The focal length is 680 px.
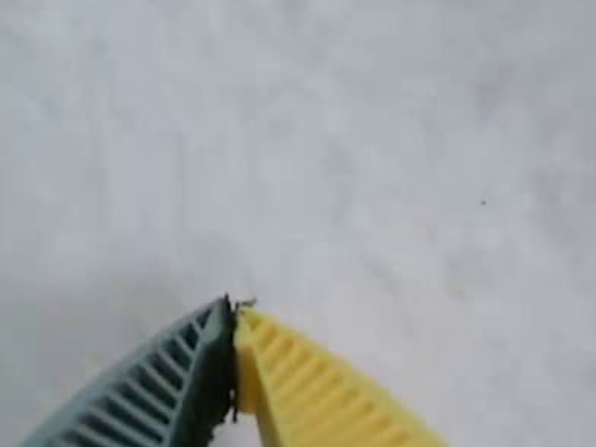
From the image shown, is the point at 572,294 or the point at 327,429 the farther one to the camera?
the point at 572,294

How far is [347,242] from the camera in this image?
142 mm

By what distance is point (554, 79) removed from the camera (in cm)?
14.3

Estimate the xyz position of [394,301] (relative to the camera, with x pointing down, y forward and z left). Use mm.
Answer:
(16, 140, -20)

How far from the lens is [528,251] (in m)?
0.139

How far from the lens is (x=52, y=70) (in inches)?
6.04

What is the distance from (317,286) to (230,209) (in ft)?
0.081

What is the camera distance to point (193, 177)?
0.147 m

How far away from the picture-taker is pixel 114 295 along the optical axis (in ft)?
0.474

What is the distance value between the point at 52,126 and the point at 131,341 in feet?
0.167

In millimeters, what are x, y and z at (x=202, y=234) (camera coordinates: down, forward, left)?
(2, 145, 20)

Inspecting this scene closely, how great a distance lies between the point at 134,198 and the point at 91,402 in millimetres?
56

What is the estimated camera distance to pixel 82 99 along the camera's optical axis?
0.498 feet

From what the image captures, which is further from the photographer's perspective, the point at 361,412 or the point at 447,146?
the point at 447,146

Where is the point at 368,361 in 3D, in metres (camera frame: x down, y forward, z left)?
(0.028, 0.138, -0.014)

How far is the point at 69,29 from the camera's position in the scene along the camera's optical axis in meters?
0.155

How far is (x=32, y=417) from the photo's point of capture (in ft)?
0.468

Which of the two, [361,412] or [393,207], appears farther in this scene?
[393,207]

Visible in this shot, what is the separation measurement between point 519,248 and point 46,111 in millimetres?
106

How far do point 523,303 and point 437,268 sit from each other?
0.018m

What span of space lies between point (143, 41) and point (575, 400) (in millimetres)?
117
